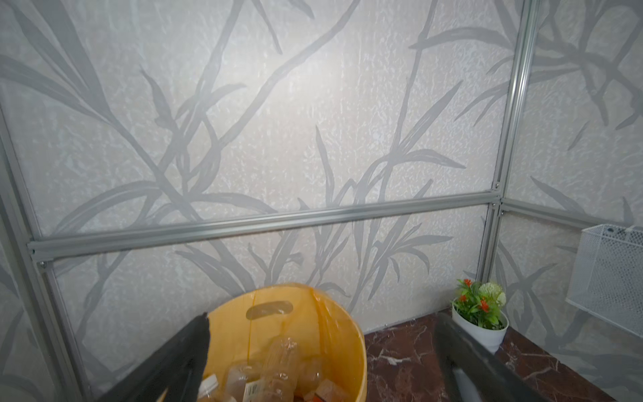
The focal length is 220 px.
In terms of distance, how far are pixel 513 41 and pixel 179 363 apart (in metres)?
1.004

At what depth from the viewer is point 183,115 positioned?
1.500 feet

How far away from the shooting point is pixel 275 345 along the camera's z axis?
1.386ft

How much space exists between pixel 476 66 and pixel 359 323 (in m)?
0.803

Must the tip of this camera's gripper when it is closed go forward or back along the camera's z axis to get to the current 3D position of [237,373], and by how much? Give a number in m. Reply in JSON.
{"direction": "forward", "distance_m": 0.304}

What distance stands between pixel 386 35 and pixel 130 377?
0.682m

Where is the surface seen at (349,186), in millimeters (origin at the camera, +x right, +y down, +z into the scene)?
(79, -35, 616)

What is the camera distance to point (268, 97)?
19.74 inches

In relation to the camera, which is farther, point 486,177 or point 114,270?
point 486,177

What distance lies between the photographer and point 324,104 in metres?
0.545

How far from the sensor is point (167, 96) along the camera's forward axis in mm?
443

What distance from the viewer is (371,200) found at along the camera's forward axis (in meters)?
0.648

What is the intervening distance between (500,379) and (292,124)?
528 mm

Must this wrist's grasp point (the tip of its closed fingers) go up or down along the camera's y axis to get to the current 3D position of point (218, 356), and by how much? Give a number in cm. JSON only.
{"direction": "down", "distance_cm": 20.2}

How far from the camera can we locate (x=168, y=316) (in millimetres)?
533

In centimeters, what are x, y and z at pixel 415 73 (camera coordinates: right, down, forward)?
(25.3, -31.4, 60.1)

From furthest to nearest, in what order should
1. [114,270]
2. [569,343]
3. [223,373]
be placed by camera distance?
[569,343] → [114,270] → [223,373]

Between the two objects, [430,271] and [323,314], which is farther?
[430,271]

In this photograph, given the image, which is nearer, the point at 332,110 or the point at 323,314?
the point at 323,314

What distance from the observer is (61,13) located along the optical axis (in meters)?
0.371

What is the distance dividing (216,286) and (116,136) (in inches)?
14.24

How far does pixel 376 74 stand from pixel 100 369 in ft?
2.994

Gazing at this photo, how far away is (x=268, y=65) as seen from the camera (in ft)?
1.599

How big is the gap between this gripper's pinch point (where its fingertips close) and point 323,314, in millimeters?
352

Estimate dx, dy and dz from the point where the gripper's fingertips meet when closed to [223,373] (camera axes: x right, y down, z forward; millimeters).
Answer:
(-170, 235, 304)

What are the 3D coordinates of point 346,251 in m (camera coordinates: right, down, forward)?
(0.075, 0.139, 0.658)

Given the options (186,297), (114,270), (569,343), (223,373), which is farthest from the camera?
(569,343)
